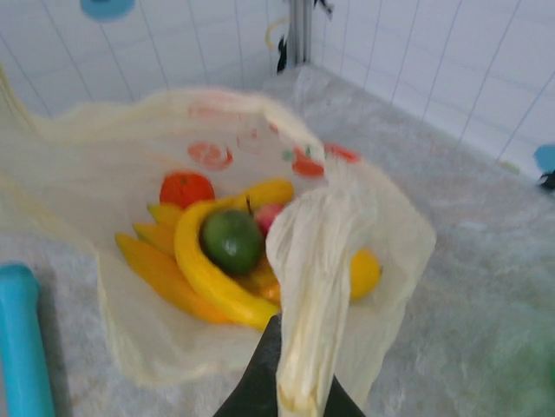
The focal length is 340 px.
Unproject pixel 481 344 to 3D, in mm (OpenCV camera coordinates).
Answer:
(204, 137, 341)

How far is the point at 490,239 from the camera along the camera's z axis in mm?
426

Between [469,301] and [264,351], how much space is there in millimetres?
375

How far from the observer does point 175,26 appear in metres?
0.61

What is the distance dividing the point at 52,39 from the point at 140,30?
13.5 centimetres

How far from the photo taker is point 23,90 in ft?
1.72

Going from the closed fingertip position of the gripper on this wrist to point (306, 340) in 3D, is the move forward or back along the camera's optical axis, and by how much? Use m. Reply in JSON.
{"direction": "back", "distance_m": 0.020}

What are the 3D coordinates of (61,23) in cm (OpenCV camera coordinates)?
(-33.1, -27.8, 50.5)

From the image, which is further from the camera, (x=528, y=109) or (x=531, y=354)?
(x=528, y=109)

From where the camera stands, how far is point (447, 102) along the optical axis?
0.57m

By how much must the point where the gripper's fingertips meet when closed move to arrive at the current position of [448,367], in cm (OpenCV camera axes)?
(16.2, 12.0, 23.2)

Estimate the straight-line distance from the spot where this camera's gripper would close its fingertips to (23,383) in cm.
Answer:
33.6

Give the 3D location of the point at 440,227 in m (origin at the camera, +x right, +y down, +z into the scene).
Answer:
(0.209, 0.024, 0.443)

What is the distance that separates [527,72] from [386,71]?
0.24 metres

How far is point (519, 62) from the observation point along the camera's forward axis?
46.0 cm

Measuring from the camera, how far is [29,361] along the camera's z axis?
318 mm

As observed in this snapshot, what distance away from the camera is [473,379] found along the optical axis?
1.050ft

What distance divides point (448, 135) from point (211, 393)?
1.772ft

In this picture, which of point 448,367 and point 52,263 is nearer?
point 448,367

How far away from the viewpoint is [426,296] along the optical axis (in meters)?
0.38

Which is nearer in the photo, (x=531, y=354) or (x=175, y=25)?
(x=531, y=354)

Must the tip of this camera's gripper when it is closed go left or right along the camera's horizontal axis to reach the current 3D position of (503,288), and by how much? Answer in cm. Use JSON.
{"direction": "right", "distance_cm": 25.0}

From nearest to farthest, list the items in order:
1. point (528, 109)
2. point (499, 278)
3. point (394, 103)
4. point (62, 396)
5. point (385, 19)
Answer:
point (62, 396), point (499, 278), point (528, 109), point (385, 19), point (394, 103)

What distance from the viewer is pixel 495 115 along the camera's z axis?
0.52 meters

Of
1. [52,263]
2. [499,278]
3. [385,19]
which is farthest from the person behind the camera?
[385,19]

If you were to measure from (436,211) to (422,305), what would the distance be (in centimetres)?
14.7

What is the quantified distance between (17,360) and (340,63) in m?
0.72
